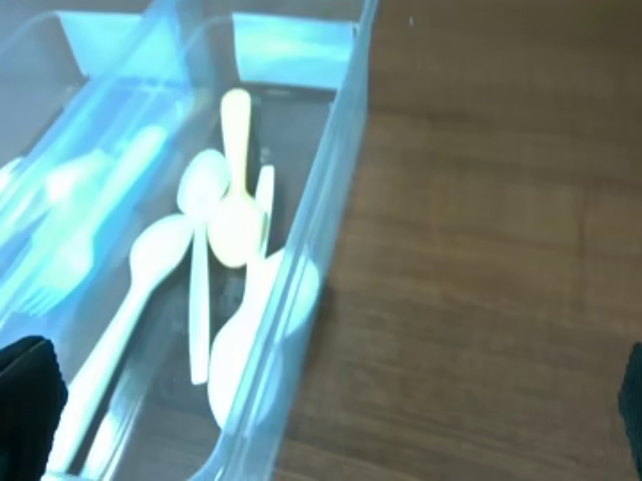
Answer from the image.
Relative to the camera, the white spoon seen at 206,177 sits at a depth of 379 mm.
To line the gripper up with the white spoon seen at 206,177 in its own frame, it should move 90 mm left and 98 mm down.
